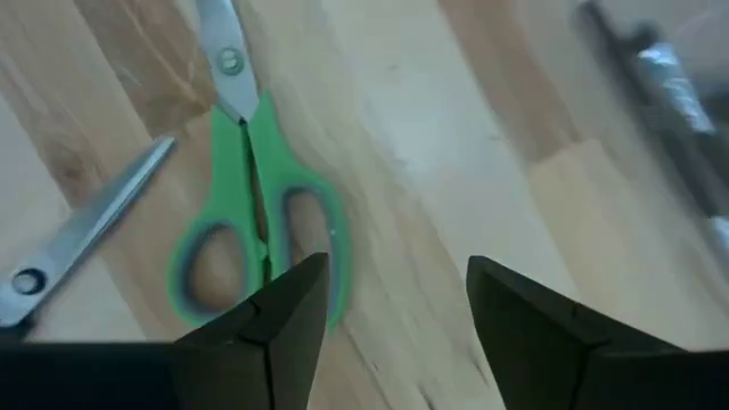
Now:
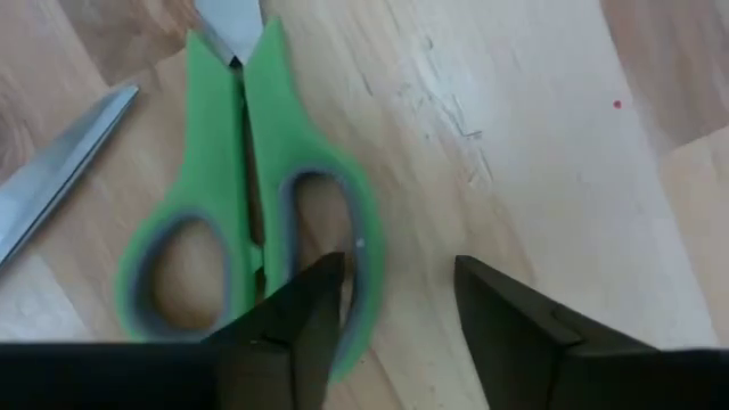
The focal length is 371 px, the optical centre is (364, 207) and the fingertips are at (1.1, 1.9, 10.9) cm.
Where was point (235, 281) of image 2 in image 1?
[250, 268]
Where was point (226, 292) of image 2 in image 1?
[244, 274]
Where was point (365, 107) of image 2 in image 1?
[329, 148]
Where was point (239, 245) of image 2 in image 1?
[251, 240]
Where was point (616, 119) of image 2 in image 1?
[493, 148]
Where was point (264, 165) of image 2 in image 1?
[265, 186]
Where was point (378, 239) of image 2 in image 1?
[344, 233]
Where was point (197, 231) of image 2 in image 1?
[222, 234]
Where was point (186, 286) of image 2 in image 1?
[217, 274]
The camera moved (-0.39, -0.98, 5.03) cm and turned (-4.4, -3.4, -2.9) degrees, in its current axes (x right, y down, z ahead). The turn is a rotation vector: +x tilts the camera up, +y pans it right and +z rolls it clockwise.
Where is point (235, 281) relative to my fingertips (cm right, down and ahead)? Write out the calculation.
Match in image 1: (250, 268)
Lens distortion: small
Corrected for the turn = (250, 268) rotated by (4.4, 3.4, 2.9) degrees = (272, 233)
Parallax in y = 233 - 281 = -48 px
Pixels from centre = 233 - 207 = 26 px
Depth = (focal length · move down - pixels from centre · move ahead) / parallax = (371 · (-0.98) - 26 · 5.03) / (-48) = (-363.58 - 130.78) / (-48) = -494.36 / (-48) = 10.3 cm
Right of the camera = (x - centre x) · depth / focal length = (235 - 364) · 10.3 / 371 = -3.6 cm
Down from the camera = (y - centre y) · depth / focal length = (281 - 207) · 10.3 / 371 = 2.1 cm
Offset = (right, down, depth) - fingertips = (-3.6, 2.1, 10.3) - (1.1, 1.9, 10.9) = (-4.7, 0.2, -0.6) cm
Is that point where the fingertips would close? maybe
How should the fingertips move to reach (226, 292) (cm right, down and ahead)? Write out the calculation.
Match in image 1: (244, 274)
Lens distortion: small
Corrected for the turn = (244, 274) rotated by (4.4, 3.4, 2.9) degrees = (267, 239)
Parallax in y = 239 - 292 = -53 px
Pixels from centre = 239 - 207 = 32 px
Depth = (focal length · move down - pixels from centre · move ahead) / parallax = (371 · (-0.98) - 32 · 5.03) / (-53) = (-363.58 - 160.96) / (-53) = -524.54 / (-53) = 9.9 cm
Right of the camera = (x - centre x) · depth / focal length = (226 - 364) · 9.9 / 371 = -3.7 cm
Down from the camera = (y - centre y) · depth / focal length = (292 - 207) · 9.9 / 371 = 2.3 cm
Offset = (right, down, depth) - fingertips = (-3.7, 2.3, 9.9) - (1.1, 1.9, 10.9) = (-4.8, 0.4, -1.0) cm
Is that point where the fingertips would close? maybe
